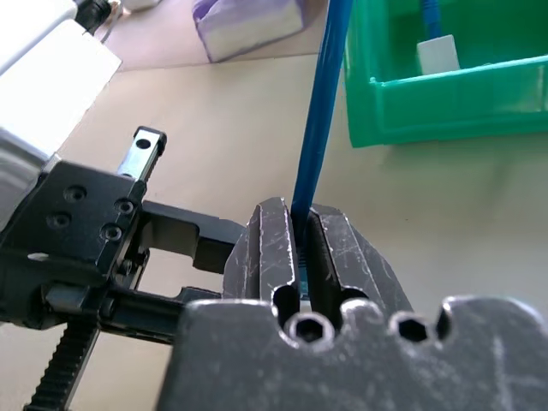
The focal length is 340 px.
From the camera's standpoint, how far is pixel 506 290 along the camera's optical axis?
0.416 ft

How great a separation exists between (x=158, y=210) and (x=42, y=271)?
0.141 ft

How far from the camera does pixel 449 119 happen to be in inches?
5.83

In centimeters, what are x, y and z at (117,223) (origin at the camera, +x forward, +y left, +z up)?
(10.2, 4.6, -0.5)

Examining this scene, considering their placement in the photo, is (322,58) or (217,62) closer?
(322,58)

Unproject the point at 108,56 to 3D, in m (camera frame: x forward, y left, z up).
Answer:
(0.088, 0.042, 0.040)

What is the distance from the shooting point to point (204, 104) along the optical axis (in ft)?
0.986

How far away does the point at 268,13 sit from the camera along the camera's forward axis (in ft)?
0.956

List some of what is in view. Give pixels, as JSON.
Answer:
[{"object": "blue cable", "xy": [317, 120]}]

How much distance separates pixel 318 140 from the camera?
7.4cm

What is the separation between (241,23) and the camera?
0.991 feet

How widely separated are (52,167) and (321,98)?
0.284ft

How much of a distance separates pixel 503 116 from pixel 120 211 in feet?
0.510

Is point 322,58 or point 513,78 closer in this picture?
point 322,58

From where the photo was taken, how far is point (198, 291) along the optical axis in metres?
0.116

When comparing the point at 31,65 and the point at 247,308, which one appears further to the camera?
the point at 31,65

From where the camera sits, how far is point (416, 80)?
14.0 centimetres

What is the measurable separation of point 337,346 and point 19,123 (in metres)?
0.080
